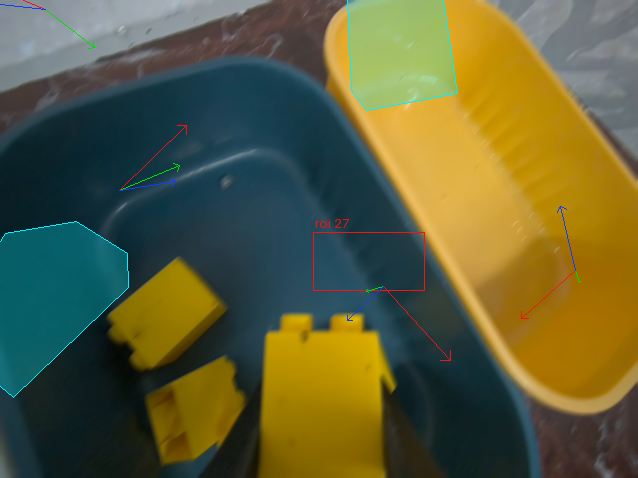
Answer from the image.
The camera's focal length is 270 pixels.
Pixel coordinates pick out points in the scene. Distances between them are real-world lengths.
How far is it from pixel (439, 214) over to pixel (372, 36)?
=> 13.1 centimeters
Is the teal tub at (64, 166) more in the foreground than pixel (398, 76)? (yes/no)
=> Yes
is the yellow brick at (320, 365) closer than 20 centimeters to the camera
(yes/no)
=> Yes
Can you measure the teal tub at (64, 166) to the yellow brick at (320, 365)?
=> 14.7 centimeters
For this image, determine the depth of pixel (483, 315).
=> 12.1 centimeters
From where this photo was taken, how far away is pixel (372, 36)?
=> 18.8 centimeters
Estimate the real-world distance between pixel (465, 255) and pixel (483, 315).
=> 9.4 centimeters
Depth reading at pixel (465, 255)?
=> 20.5 centimeters
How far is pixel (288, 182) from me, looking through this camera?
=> 19.4 centimeters
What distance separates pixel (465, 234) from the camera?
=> 21.0 centimeters
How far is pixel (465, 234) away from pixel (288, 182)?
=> 14.3 centimeters
